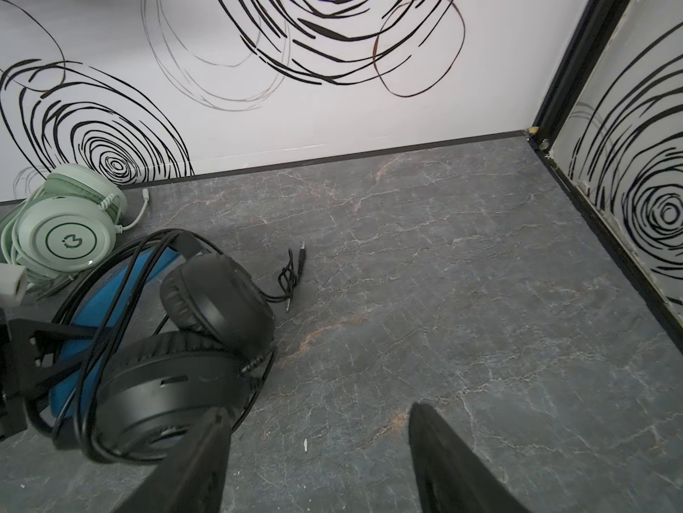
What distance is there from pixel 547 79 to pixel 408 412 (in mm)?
482

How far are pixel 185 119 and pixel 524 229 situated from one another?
0.529 m

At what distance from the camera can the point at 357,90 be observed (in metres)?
0.446

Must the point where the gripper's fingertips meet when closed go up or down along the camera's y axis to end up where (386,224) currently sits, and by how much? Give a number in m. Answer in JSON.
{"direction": "up", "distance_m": 0.090}

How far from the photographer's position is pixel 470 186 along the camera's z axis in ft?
1.377

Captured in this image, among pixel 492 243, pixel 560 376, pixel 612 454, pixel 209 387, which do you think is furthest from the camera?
pixel 492 243

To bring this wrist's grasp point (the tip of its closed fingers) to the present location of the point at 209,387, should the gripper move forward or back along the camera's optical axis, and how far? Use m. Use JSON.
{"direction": "forward", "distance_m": 0.076}

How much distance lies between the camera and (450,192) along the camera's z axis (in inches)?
16.40

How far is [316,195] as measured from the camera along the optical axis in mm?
439

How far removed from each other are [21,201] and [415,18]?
0.815 m

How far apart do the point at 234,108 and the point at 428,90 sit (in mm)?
307

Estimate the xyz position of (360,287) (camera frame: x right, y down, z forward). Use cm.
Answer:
(2.1, 3.4, 34.1)

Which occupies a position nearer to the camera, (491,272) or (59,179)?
(491,272)

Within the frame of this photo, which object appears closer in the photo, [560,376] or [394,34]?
[560,376]

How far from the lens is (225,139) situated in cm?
49.1

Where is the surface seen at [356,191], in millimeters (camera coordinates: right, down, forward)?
(20, -91, 436)

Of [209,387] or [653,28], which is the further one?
[653,28]

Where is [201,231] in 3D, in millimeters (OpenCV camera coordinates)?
(-213, -35, 418)

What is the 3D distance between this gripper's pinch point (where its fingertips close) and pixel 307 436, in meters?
0.194

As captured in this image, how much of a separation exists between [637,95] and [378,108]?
1.007ft

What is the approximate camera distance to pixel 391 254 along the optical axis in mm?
364

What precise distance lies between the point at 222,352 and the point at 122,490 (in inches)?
7.50

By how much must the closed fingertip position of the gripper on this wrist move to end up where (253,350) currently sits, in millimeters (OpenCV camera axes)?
(-54, 12, 104)

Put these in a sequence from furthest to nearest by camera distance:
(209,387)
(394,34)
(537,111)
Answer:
(537,111), (394,34), (209,387)

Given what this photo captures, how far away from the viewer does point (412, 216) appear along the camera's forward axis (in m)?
0.398

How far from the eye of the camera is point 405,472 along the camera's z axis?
23.9cm

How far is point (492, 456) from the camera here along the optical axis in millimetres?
243
